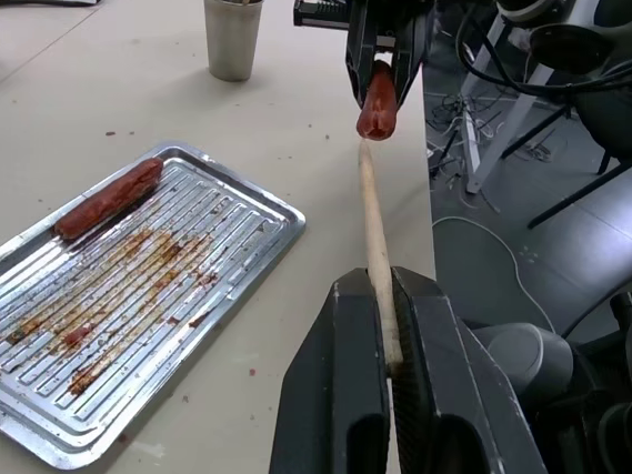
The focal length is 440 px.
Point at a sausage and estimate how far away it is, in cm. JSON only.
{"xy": [127, 190], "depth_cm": 31.0}
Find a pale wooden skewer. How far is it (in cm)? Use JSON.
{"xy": [378, 263], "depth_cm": 10.0}
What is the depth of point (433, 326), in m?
0.071
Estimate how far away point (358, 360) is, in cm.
6.6
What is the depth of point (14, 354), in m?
0.234
